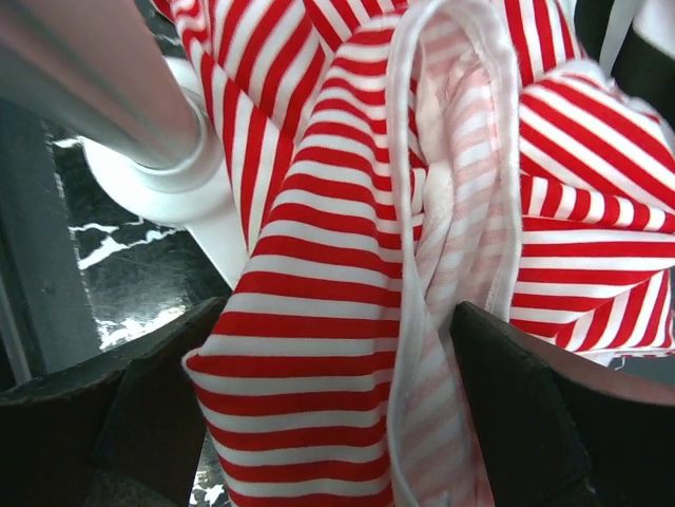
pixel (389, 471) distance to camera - 111 mm
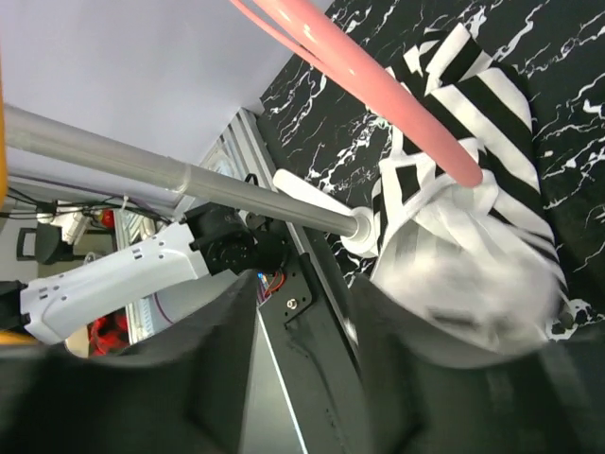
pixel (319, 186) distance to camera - 532 mm
